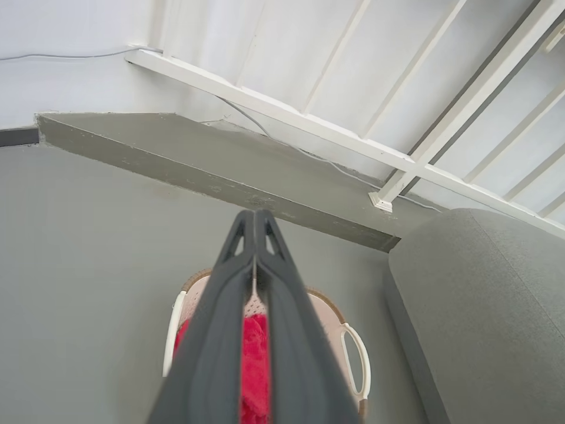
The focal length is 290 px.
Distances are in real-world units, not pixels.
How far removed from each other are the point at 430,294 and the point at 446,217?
0.551 feet

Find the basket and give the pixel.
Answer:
(351,348)

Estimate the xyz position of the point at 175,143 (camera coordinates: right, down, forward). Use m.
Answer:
(-0.287, -0.182, 0.735)

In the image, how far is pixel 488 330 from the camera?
1.606 feet

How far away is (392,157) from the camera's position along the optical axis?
0.876m

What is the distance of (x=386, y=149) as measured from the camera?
2.842ft

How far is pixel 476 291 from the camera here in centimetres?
52.8

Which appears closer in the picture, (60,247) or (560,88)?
(60,247)

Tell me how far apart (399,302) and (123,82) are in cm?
83.6

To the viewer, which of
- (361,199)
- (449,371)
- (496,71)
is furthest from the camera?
(361,199)

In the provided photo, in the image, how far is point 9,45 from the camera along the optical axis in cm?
44.3

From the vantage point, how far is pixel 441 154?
1117mm

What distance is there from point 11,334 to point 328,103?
3.306ft

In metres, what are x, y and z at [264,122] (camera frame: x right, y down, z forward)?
(-0.064, -0.311, 0.994)

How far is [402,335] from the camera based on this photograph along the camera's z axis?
65.1 cm

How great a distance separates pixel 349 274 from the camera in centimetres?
79.7

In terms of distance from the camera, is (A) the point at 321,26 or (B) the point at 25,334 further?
(A) the point at 321,26

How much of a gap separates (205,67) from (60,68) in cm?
38.3
